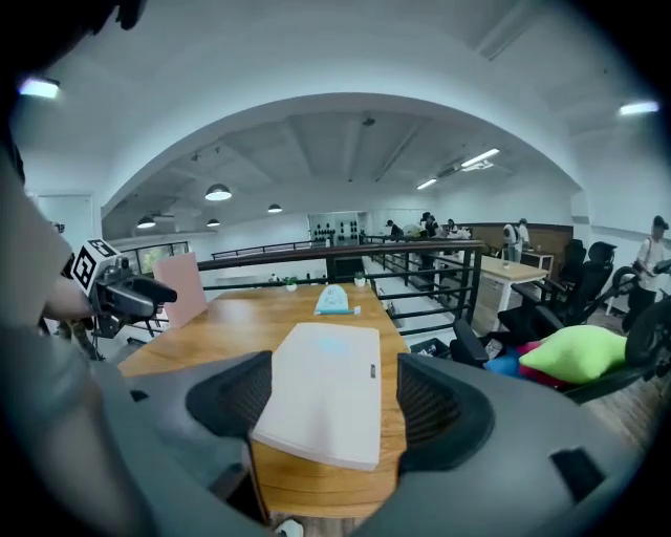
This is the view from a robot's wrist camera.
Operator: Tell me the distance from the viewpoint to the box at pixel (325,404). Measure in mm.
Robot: 217
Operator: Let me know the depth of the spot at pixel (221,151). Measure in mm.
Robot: 2688
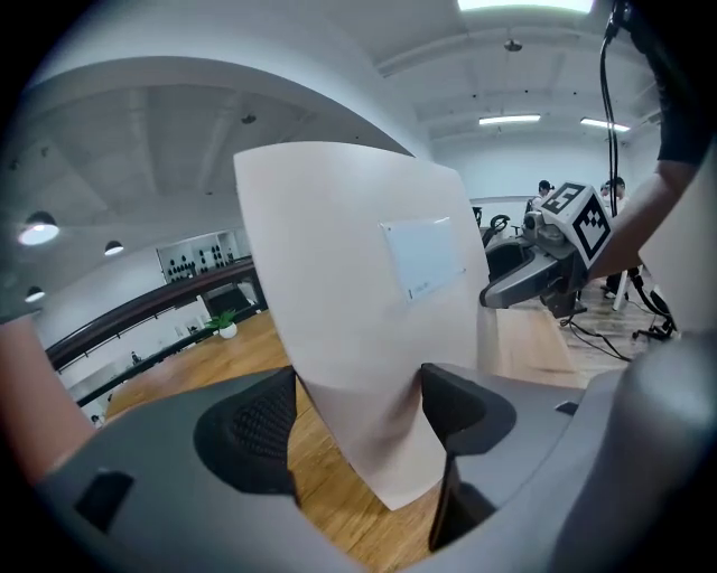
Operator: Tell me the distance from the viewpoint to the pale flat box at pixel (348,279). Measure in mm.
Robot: 86
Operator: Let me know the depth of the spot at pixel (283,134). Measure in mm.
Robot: 2685
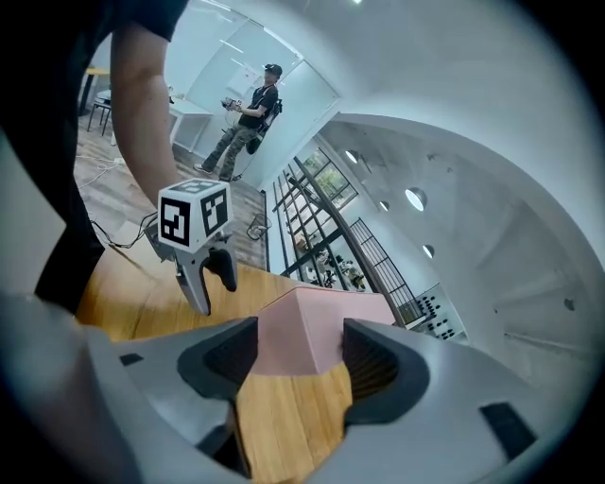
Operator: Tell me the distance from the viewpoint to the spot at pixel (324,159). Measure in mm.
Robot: 5753
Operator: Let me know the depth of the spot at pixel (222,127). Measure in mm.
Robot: 1838
